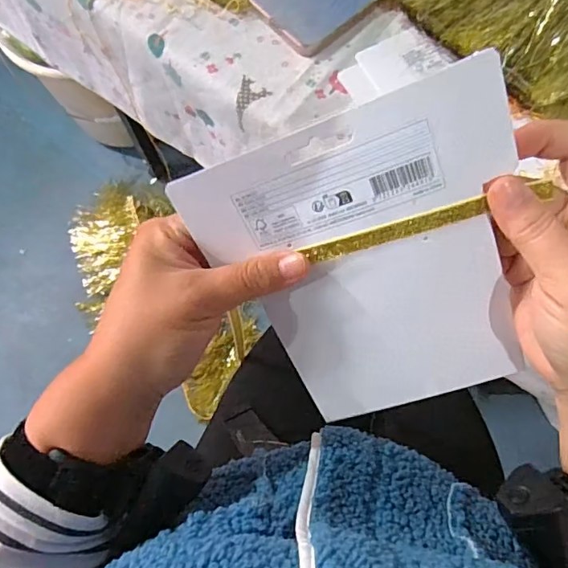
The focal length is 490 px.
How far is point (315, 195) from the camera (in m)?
0.261
